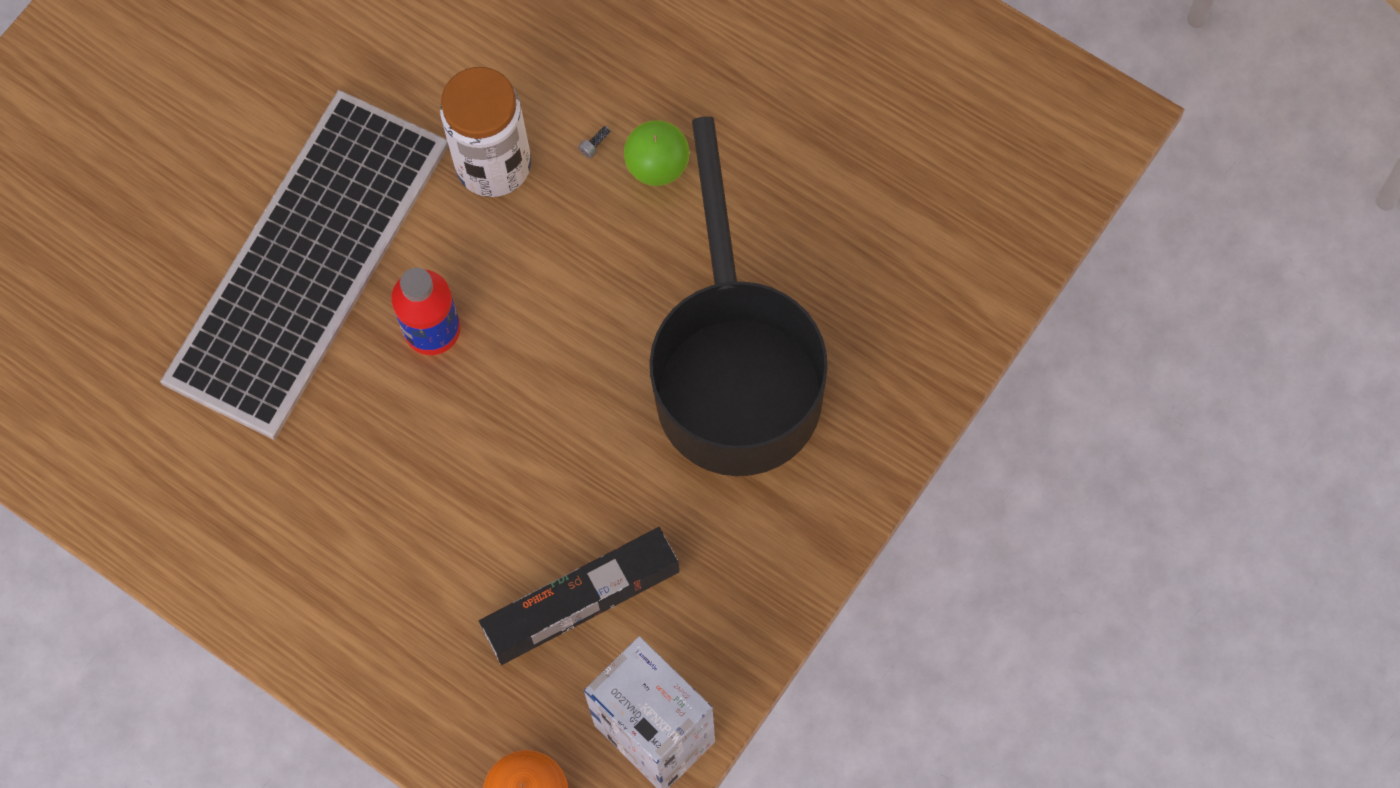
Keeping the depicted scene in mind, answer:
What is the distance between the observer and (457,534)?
240.9 centimetres

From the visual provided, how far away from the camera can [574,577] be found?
2346 mm

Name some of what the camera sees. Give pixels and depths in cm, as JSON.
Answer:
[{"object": "bottle", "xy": [426, 311], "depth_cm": 238.1}, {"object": "pot", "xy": [735, 356], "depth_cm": 245.9}]

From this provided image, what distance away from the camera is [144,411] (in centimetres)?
245.8

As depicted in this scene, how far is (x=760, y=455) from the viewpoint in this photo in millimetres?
2363

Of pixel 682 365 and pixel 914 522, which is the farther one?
pixel 914 522

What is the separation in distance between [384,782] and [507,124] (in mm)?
1168

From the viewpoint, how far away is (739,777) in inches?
127.49

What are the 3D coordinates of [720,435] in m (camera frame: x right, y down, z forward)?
(0.020, 0.041, 2.433)

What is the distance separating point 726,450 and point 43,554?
4.527ft

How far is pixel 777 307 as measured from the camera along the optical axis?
7.925ft

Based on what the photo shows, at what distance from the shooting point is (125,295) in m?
2.50

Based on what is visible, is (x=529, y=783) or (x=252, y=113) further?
(x=252, y=113)

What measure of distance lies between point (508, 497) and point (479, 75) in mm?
412

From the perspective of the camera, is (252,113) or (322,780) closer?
(252,113)

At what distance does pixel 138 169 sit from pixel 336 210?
217 millimetres

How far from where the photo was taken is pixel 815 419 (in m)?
2.40

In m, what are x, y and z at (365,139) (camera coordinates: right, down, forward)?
(-0.342, -0.260, 2.533)
